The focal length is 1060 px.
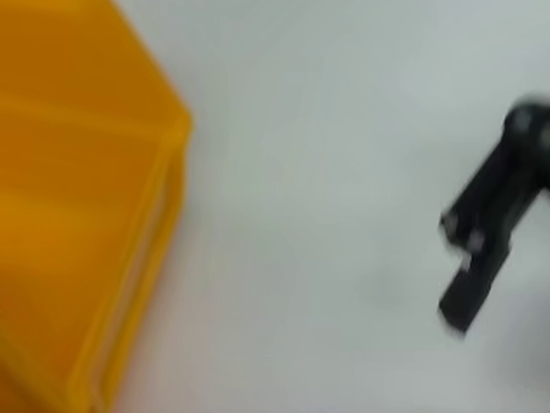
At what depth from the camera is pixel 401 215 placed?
468 millimetres

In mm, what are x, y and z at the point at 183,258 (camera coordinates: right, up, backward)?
(-38, -22, -446)

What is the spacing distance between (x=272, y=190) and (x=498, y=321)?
0.11 meters

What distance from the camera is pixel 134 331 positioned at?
39.0 cm

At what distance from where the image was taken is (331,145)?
49.3 centimetres

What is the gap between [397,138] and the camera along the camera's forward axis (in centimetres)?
49.8

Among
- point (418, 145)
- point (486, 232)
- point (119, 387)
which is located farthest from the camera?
point (418, 145)

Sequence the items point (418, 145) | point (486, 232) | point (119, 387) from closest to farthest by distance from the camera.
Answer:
point (486, 232) < point (119, 387) < point (418, 145)

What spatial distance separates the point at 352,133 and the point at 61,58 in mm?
159

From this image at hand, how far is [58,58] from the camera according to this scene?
39.3 cm

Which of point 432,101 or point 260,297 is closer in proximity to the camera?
point 260,297

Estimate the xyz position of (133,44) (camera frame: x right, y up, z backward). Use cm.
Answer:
(-5.3, 6.0, -38.9)

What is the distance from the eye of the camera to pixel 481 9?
0.56 metres

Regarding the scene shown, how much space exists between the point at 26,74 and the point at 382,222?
0.17m

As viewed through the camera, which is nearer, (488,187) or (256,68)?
(488,187)

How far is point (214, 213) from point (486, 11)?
0.653 feet

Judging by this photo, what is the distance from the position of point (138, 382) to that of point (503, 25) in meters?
0.28

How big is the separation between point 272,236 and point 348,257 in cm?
3.4

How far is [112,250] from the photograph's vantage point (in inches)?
17.40

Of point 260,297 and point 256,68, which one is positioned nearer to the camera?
point 260,297

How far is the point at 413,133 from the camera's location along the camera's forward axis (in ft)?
1.64

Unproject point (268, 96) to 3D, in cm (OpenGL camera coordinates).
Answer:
(-0.3, 5.3, -51.2)

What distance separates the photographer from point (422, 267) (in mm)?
450
